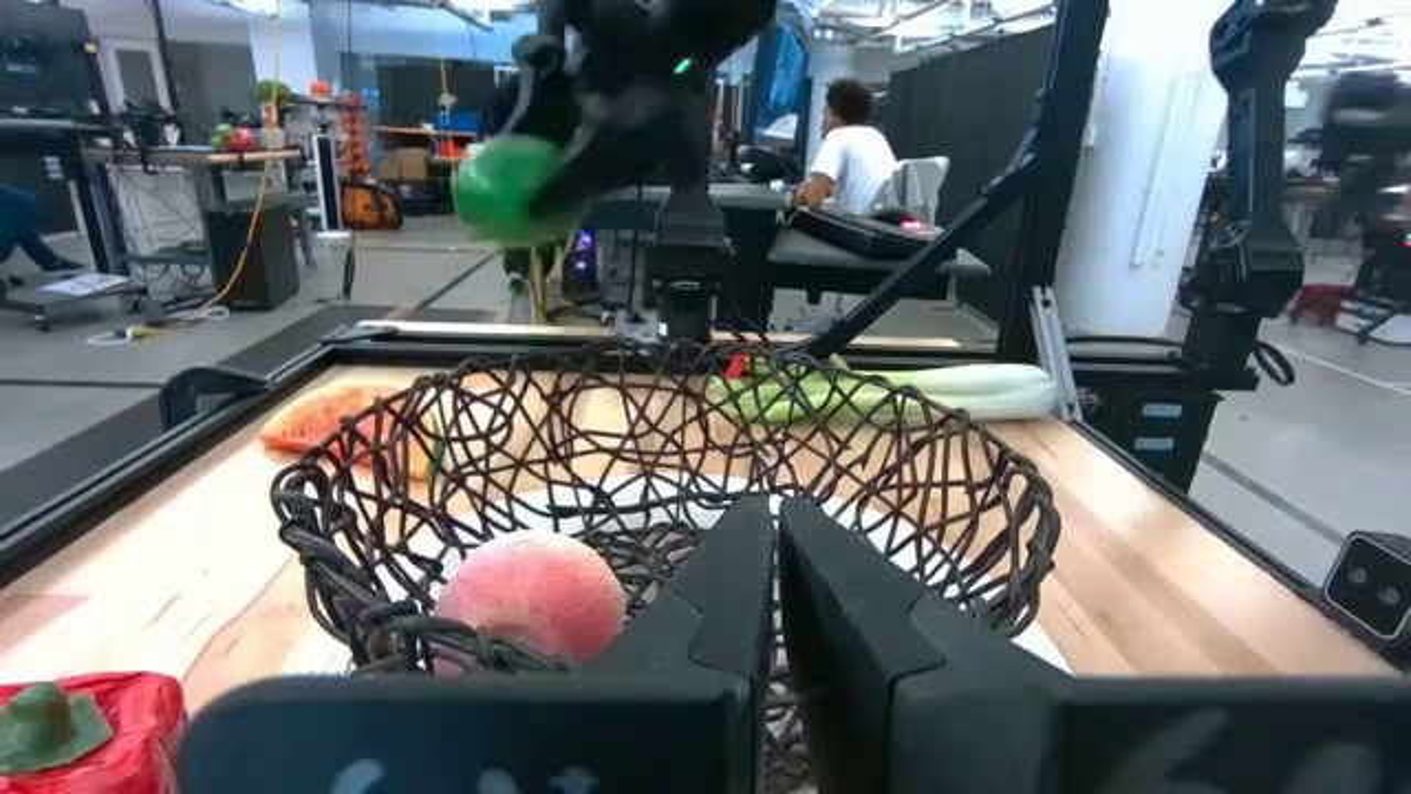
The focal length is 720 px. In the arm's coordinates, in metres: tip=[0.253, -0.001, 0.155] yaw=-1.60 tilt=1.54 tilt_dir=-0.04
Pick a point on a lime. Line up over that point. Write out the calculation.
Lime: at (512, 188)
Where the gripper would land: below the image
Gap right in the image: about -0.125 m
Gap up in the image: about 0.330 m
Image right, in the arm's axes = (cos(yaw), sin(yaw)) = (cos(-1.60), sin(-1.60)) = (-0.029, -1.000)
Image up, in the arm's axes = (-sin(yaw), cos(yaw)) = (1.000, -0.029)
Move = gap right * image right + gap up * image up = -0.125 * (-0.029, -1.000) + 0.330 * (1.000, -0.029) = (0.334, 0.115) m
New position = tip + move = (0.253, -0.001) + (0.334, 0.115) = (0.587, 0.114) m
Length of the move = sqrt(0.334^2 + 0.115^2) = 0.353 m
Lined up already (within 0.02 m)? 0.353 >= 0.02, so no
